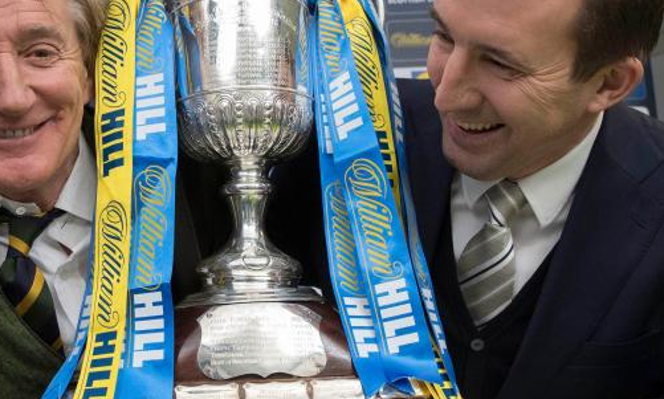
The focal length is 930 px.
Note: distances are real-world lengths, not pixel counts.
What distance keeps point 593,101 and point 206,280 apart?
517mm

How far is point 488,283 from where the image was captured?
3.36ft

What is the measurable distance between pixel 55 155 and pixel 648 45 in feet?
2.27

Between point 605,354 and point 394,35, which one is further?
point 394,35

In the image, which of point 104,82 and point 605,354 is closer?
point 104,82

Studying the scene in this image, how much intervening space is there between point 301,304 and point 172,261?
14 cm

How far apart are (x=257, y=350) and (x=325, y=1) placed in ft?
1.19

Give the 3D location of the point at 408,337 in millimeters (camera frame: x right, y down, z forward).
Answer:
(60, 109, 741)

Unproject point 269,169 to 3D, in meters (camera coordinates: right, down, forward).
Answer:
(-0.06, -0.03, 0.91)

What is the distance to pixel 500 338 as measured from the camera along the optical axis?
1025 millimetres

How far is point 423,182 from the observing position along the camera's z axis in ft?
3.47

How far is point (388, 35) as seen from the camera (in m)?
2.85

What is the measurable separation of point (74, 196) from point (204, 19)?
257mm

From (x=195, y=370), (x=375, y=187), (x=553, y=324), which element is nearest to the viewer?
(x=195, y=370)

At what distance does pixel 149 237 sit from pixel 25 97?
197mm

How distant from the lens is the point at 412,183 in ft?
3.47

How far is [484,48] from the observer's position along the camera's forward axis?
998 millimetres

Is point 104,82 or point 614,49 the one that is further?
point 614,49

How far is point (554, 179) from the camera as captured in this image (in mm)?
1068

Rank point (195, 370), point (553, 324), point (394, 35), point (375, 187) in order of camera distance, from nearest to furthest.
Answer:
point (195, 370) < point (375, 187) < point (553, 324) < point (394, 35)

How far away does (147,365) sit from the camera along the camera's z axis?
69 cm

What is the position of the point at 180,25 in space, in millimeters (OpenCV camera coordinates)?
(-135, -155, 823)

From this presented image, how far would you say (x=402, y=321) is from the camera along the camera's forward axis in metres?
0.75
